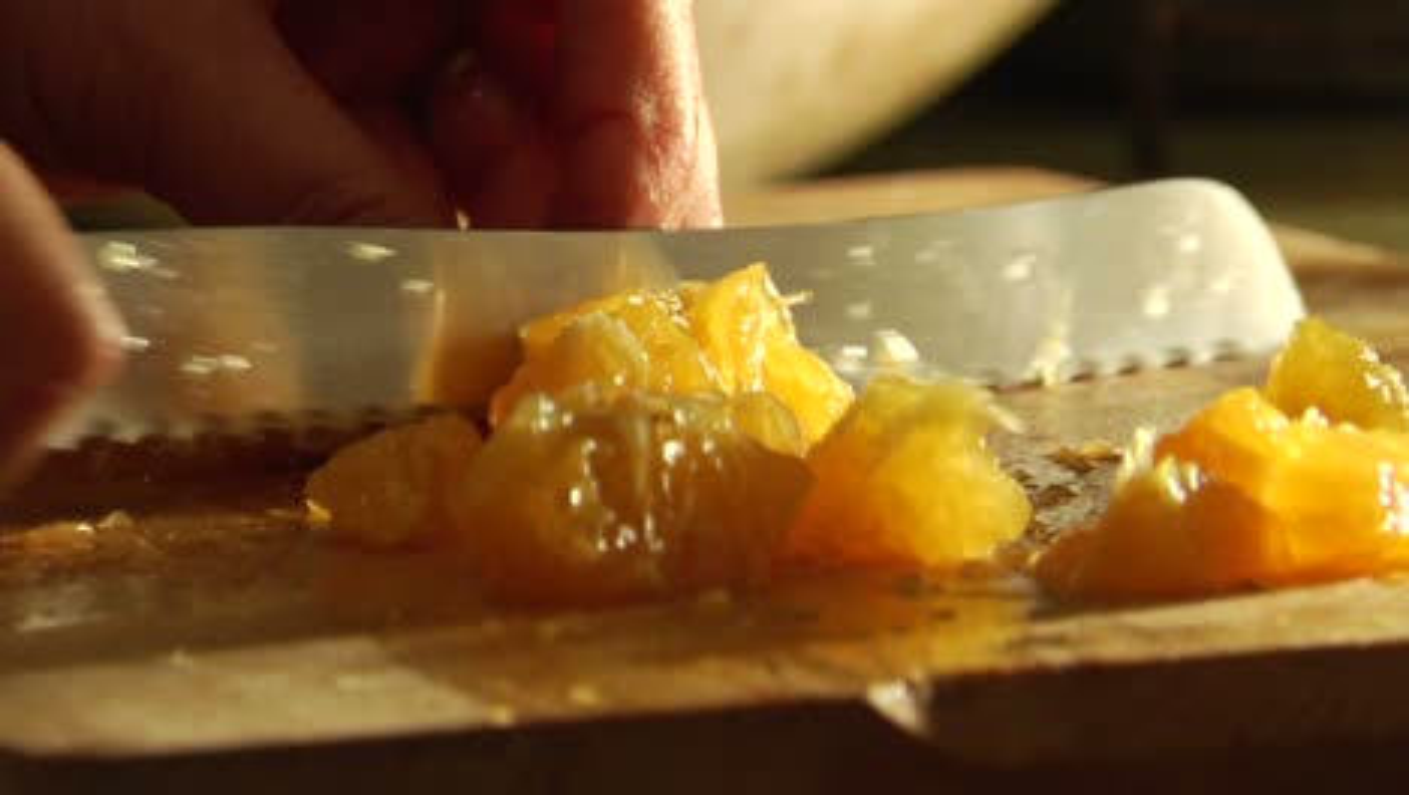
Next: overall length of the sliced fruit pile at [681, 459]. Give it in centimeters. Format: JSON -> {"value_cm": 8.8}
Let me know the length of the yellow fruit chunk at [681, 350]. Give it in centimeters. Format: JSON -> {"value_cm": 4.7}
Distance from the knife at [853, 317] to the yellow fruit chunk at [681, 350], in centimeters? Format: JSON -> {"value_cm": 6.6}
